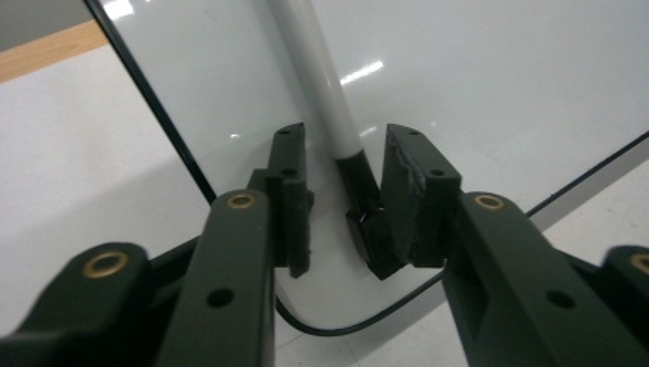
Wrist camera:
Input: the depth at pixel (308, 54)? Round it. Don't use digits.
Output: ten centimetres
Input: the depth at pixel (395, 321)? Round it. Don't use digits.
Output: fifteen centimetres
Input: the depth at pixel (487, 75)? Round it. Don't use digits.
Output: twelve centimetres
